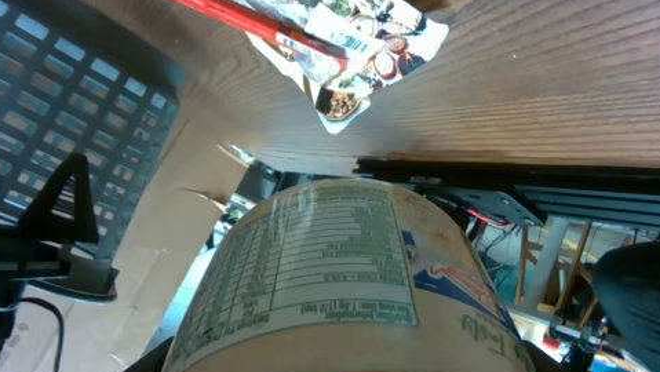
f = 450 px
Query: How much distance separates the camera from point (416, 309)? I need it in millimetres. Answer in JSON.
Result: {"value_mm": 70}
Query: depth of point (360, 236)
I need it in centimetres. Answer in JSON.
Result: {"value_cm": 8}
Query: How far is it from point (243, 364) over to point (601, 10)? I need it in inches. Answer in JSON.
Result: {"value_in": 8}
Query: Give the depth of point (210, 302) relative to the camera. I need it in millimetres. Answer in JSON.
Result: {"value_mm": 82}
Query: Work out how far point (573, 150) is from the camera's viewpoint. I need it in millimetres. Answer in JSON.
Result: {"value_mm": 297}
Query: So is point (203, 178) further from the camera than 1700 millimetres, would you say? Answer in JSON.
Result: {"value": false}
